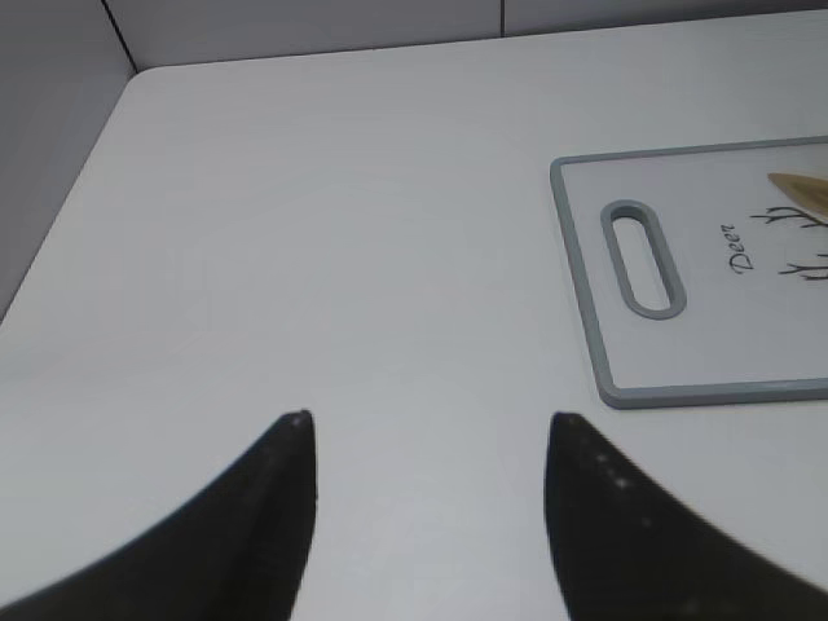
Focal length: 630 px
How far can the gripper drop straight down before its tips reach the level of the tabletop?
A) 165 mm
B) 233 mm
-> B)
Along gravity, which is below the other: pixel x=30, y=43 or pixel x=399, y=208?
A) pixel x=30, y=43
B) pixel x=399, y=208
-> B)
